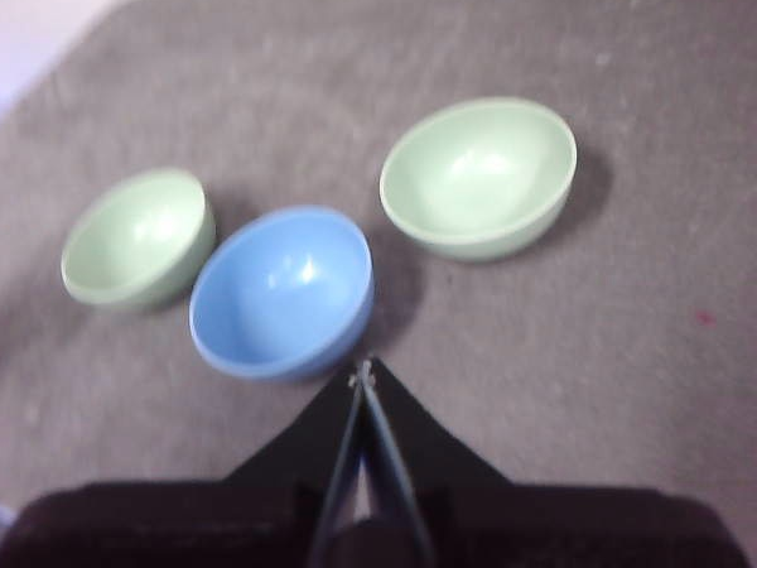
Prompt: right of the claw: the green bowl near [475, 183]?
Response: yep

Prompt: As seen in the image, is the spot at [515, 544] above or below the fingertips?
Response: below

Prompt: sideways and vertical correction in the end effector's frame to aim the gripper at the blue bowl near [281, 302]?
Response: 6.3 cm to the left and 11.8 cm down

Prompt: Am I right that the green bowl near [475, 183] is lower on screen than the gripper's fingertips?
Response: nope

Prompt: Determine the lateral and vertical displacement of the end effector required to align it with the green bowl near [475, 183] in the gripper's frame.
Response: 9.0 cm to the right and 3.3 cm down

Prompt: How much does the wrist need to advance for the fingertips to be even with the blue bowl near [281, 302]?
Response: 29.0 cm

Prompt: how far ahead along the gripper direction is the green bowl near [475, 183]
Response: 33.2 cm

